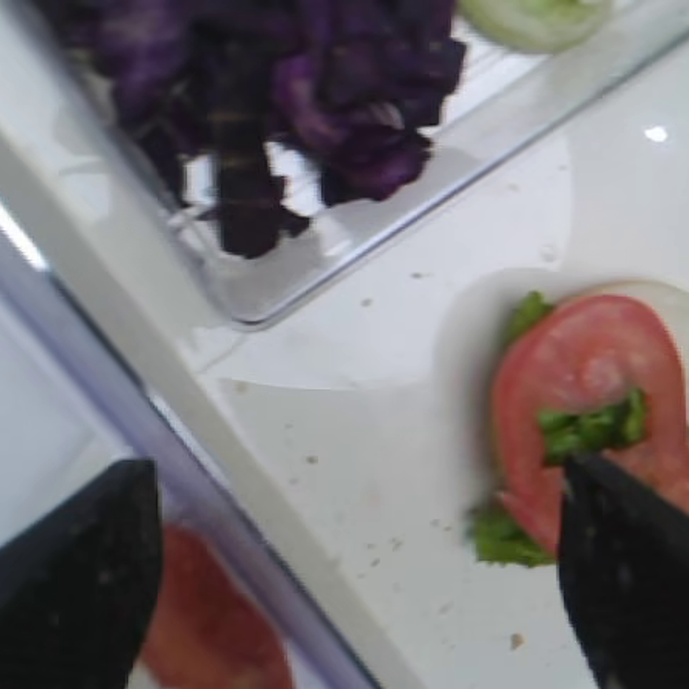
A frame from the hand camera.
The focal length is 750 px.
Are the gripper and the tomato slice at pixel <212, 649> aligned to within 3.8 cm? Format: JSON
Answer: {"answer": false}
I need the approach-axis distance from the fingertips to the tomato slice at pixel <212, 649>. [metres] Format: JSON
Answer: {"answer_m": 0.045}
